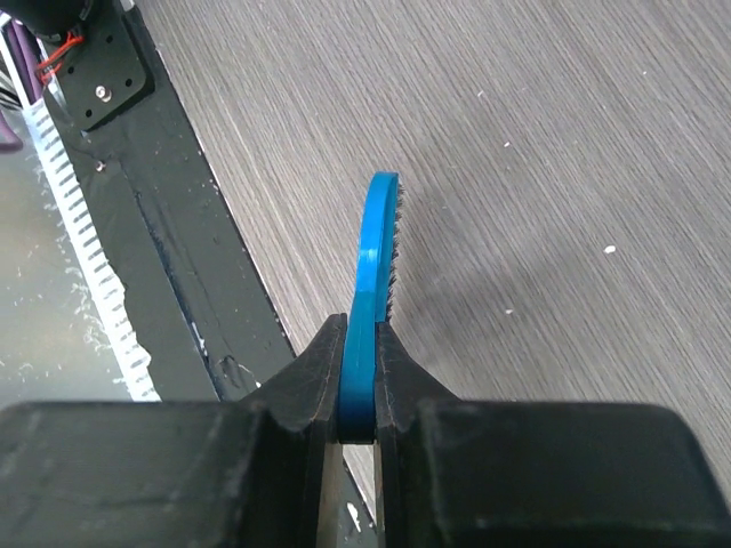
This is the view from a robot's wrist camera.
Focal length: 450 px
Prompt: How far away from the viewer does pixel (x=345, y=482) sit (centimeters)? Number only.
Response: 27.0

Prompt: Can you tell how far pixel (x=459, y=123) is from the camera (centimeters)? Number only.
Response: 26.2

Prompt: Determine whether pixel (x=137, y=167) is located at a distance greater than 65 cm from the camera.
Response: No.

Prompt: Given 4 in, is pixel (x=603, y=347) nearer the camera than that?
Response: No.

